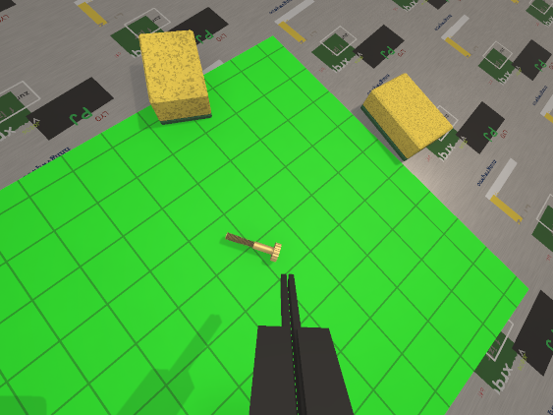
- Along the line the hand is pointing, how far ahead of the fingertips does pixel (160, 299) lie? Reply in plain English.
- Along the tool axis, pixel (160, 299) sits beyond the tool tip by 5.8 cm.
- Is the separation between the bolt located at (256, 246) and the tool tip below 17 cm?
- yes
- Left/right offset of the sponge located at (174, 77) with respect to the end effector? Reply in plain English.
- Seen from the wrist camera, the sponge located at (174, 77) is offset from the fingertips by 11.5 cm left.
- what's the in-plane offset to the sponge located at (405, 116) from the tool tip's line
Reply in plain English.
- The sideways and vertical offset from the gripper's axis to the sponge located at (405, 116) is 14.5 cm right and 11.8 cm up.
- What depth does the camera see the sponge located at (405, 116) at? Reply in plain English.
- The sponge located at (405, 116) sits 28.5 cm from the camera.
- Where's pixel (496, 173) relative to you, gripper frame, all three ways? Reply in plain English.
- In gripper coordinates, the offset from the fingertips to pixel (496, 173) is 28.4 cm right, 4.9 cm up and 18.5 cm forward.
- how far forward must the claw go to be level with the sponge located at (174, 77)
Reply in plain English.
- Ignoring sideways offset, the sponge located at (174, 77) is ahead of the fingertips along the approach axis by 14.2 cm.
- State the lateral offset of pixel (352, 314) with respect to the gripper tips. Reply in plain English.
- Centering the tool tip on pixel (352, 314) calls for a sideways translation of 7.1 cm right.
